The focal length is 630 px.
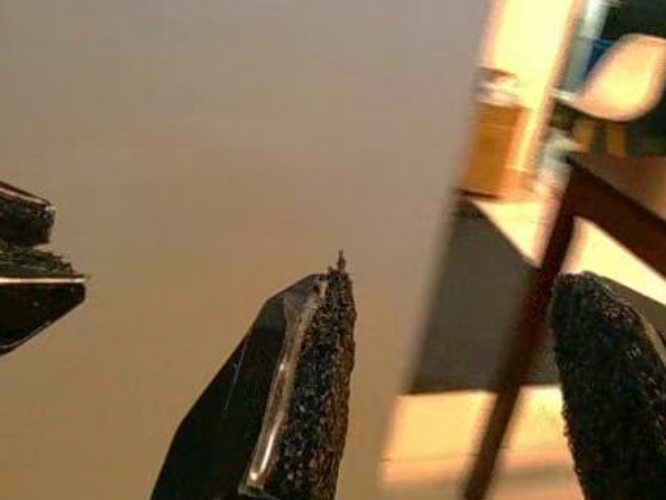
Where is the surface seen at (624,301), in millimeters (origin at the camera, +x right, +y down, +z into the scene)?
(43, 8, 90)

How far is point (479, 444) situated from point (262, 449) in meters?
0.997

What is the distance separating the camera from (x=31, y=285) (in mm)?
140

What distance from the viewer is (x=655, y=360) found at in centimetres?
7.7

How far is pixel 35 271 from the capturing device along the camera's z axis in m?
0.144

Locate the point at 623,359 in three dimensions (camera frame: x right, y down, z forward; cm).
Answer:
(3.8, 1.4, 8.1)

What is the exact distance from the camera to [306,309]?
93 mm

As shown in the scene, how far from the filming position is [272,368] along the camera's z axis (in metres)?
0.082

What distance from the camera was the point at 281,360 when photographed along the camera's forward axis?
0.083 metres

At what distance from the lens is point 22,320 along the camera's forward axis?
142mm

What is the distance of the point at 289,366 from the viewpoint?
0.268 ft

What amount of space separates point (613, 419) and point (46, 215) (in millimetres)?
134

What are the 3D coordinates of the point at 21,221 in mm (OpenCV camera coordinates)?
(-72, -7, 154)

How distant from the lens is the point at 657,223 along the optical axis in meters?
0.706
